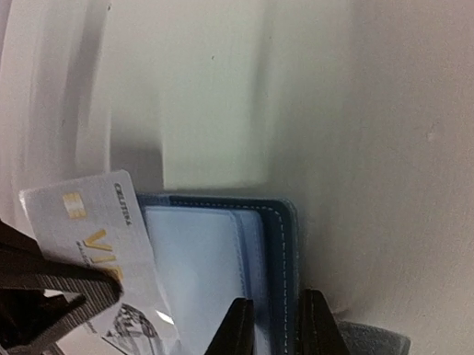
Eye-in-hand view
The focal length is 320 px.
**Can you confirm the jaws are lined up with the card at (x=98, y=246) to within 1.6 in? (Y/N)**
N

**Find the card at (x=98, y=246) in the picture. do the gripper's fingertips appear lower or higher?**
The gripper's fingertips are lower in the picture.

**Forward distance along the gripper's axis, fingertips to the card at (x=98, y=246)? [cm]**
That'd be 2.7 cm.

